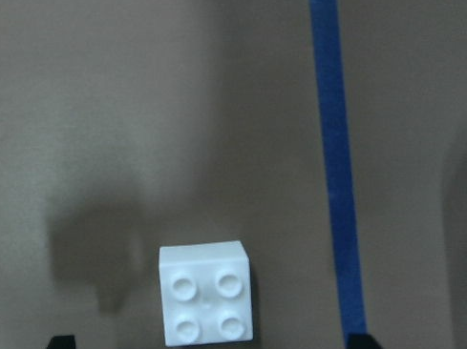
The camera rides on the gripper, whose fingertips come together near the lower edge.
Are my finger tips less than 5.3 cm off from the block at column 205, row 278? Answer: Yes
